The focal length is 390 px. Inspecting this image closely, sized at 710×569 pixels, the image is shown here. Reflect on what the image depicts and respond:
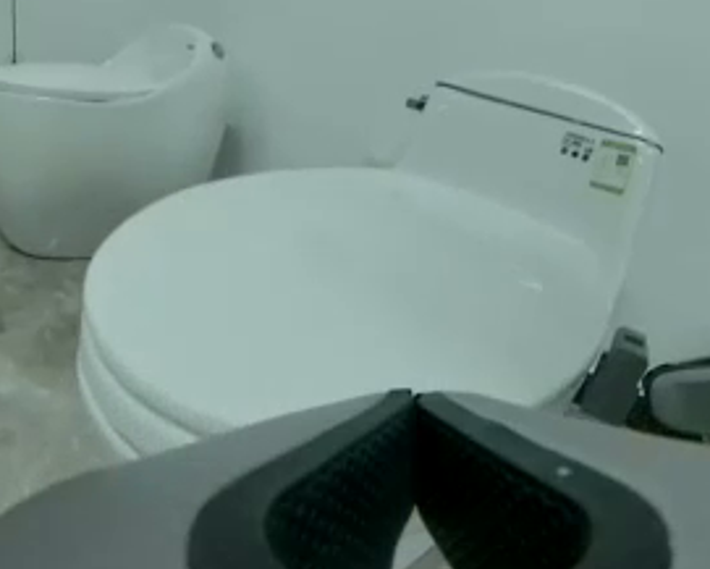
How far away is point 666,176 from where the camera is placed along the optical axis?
64.8 cm

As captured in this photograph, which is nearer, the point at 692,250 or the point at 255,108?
the point at 692,250

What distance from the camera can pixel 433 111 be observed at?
59.0 centimetres

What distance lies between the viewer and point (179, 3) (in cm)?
137.3

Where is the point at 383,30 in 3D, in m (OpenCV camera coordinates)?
(0.063, -0.677, 0.915)

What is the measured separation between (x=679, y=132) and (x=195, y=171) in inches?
48.56

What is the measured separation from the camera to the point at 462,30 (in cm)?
80.1

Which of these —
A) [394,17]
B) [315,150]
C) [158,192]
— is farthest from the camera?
[315,150]

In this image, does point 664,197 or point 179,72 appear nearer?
point 664,197

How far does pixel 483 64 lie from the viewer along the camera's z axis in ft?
2.62

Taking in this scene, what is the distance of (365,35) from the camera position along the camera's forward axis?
95.1cm

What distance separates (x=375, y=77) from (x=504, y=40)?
363 millimetres

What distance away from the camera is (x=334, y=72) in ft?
3.40

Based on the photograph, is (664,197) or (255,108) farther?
(255,108)

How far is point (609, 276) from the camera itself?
461mm

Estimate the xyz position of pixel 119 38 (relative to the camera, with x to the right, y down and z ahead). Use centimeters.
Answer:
(-100.0, -94.2, 131.5)

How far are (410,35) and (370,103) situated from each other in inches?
8.41

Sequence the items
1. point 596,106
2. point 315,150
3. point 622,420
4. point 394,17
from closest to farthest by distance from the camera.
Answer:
point 622,420
point 596,106
point 394,17
point 315,150

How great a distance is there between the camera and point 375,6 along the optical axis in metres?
0.91

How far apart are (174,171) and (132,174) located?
120mm

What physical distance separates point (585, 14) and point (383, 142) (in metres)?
0.60

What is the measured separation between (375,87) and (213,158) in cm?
53.7

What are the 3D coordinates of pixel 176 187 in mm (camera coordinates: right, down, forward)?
(-504, -255, 1057)
